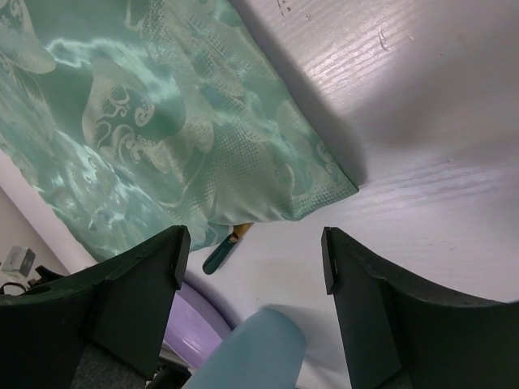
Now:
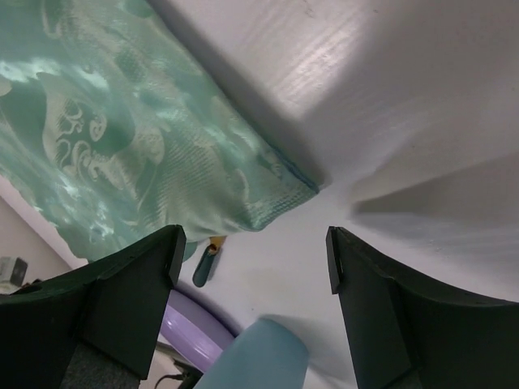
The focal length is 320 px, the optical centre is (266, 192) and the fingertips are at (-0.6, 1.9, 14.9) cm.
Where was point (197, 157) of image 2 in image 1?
[248, 150]
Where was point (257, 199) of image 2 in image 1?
[302, 192]
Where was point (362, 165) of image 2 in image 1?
[401, 168]
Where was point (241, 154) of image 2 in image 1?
[293, 152]
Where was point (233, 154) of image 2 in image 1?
[284, 151]
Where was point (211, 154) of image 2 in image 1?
[262, 149]
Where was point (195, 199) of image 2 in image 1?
[243, 187]
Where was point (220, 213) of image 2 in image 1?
[266, 201]
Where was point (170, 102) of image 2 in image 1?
[232, 99]
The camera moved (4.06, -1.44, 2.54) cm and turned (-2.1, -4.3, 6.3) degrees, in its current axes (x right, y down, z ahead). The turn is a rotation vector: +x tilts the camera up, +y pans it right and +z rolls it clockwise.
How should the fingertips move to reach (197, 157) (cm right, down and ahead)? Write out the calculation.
In image 1: (248, 150)
Lens distortion: small
Corrected for the turn = (248, 150) rotated by (2.1, 4.3, -6.3) degrees = (267, 139)
Shift in x = 267 − 197 = 70 px
Pixels from centre = 267 − 266 = 1 px
Depth = (focal length × move right − pixels from centre × move ahead) / shift = (320 × 4.06 − 1 × 2.54) / 70 = (1299.2 − 2.54) / 70 = 1296.66 / 70 = 18.5 cm
Right of the camera = (x − centre x) × depth / focal length = (197 − 266) × 18.5 / 320 = -4.0 cm
Down from the camera = (y − centre y) × depth / focal length = (157 − 192) × 18.5 / 320 = -2.0 cm
From the fingertips = (right, down, depth) − fingertips = (-4.0, -2.0, 18.5) − (-0.6, 1.9, 14.9) = (-3.4, -3.9, 3.6) cm
Would closing now pinch that exact spot? no
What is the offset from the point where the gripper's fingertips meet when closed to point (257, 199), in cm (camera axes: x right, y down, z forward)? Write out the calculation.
In image 1: (302, 192)
Lens distortion: small
Corrected for the turn = (302, 192) rotated by (2.1, 4.3, -6.3) degrees = (326, 175)
Shift in x = 326 − 257 = 69 px
Pixels from centre = 326 − 266 = 60 px
Depth = (focal length × move right − pixels from centre × move ahead) / shift = (320 × 4.06 − 60 × 2.54) / 69 = (1299.2 − 152.4) / 69 = 1146.8 / 69 = 16.6 cm
Right of the camera = (x − centre x) × depth / focal length = (257 − 266) × 16.6 / 320 = -0.5 cm
Down from the camera = (y − centre y) × depth / focal length = (199 − 192) × 16.6 / 320 = 0.4 cm
From the fingertips = (right, down, depth) − fingertips = (-0.5, 0.4, 16.6) − (-0.6, 1.9, 14.9) = (0.1, -1.5, 1.7) cm
Would closing now pinch that exact spot? no
